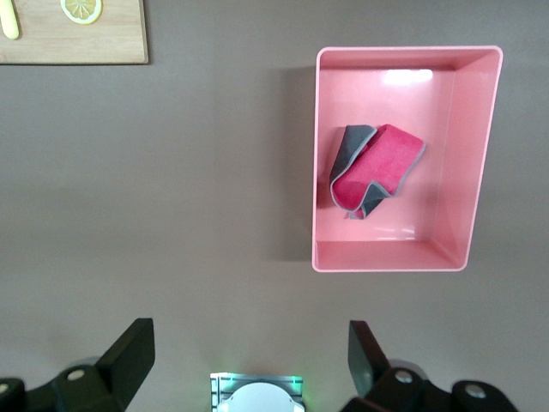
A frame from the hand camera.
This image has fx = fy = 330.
1. Answer this for the image: pixel (x=488, y=80) closer to the camera than pixel (x=413, y=76)?
yep
2. In the actual world, pixel (x=291, y=226) is how far from pixel (x=259, y=167)?
approx. 4.7 inches
3. Work out how far pixel (x=291, y=226) is from the camera's viewpoint.
approx. 23.7 inches
4. Estimate the camera's range to pixel (x=422, y=69).
approx. 20.6 inches
5. How far back from the lens is pixel (x=259, y=167)?
approx. 22.5 inches
